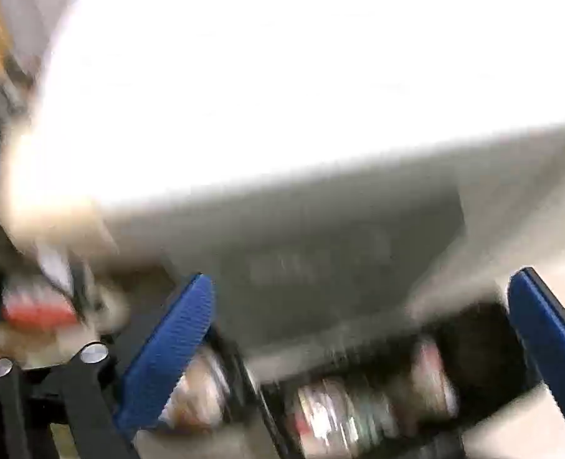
| the spot at (81,145) or the spot at (162,58) nearer camera | the spot at (81,145) |
| measured depth of the spot at (111,99) | 195 millimeters |
| depth order the spot at (364,41) vs the spot at (124,165) - farther | the spot at (364,41) |
| 3D distance between the spot at (124,165) and the spot at (81,145) | 33 millimeters |
| the spot at (58,220) depth from viewpoint | 160 millimeters |
| the spot at (230,117) camera distance | 185 millimeters |
